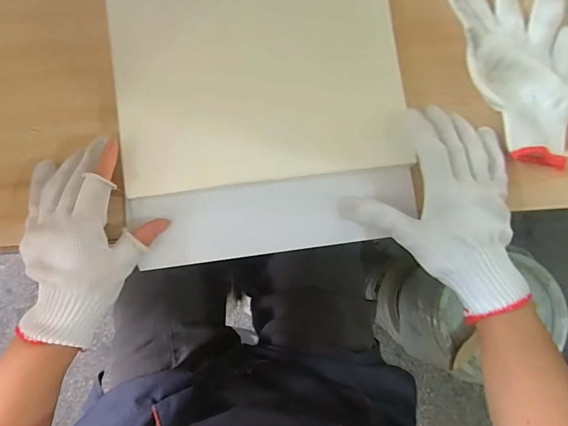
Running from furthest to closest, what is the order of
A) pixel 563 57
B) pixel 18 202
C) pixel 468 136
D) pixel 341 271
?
1. pixel 341 271
2. pixel 563 57
3. pixel 468 136
4. pixel 18 202

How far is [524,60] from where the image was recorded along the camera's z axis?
389 millimetres

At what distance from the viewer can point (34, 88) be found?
13.65 inches

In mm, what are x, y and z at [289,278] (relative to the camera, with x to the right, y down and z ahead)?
(6, 92, 533)

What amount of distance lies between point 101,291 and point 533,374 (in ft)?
1.144

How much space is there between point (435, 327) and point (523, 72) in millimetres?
495

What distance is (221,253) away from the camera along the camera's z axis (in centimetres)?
35.7

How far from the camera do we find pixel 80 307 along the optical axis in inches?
11.37

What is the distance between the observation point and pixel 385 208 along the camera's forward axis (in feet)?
1.160

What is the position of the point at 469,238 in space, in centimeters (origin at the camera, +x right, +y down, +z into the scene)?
(14.9, 2.2, 32.8)

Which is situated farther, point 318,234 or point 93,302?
point 318,234

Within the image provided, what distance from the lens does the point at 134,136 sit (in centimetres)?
33.7

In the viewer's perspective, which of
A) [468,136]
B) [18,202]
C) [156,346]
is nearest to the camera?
[18,202]

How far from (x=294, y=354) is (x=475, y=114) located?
0.349m

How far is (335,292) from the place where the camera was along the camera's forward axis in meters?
0.521

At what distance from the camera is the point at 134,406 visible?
0.434 meters

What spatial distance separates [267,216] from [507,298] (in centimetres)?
20.8

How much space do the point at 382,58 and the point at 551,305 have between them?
2.127ft

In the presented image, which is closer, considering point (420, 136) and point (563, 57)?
point (420, 136)

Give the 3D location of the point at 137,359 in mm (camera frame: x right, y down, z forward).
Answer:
(-184, 184, 459)

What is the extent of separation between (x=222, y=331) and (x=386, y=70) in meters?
0.405

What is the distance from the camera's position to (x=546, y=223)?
3.925 ft
